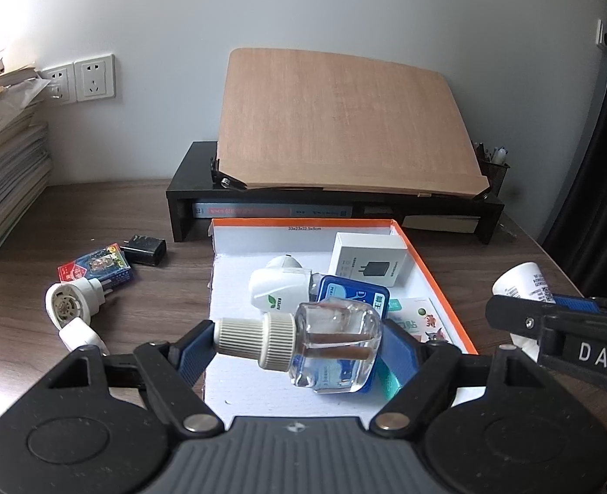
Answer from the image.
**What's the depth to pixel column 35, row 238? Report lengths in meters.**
Roughly 0.382 metres.

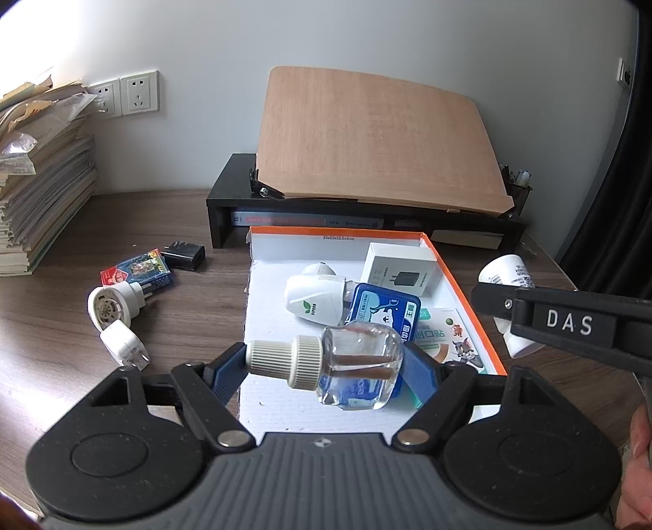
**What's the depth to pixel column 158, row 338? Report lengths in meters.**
Roughly 0.278 metres.

